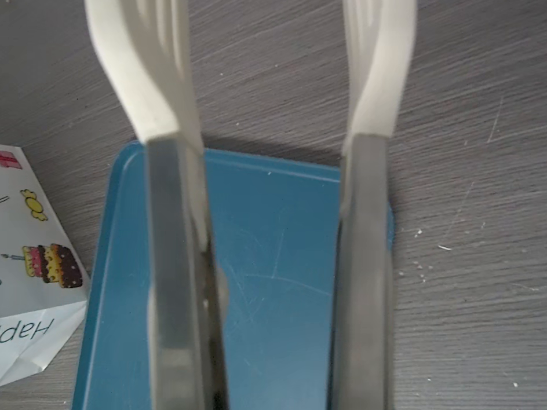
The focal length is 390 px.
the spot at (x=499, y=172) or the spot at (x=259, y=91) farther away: spot at (x=259, y=91)
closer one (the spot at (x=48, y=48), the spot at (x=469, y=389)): spot at (x=469, y=389)
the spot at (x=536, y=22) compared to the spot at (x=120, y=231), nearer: spot at (x=536, y=22)
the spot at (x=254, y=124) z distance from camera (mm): 317
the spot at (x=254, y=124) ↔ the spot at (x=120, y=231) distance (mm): 164
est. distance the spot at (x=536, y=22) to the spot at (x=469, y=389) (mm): 213
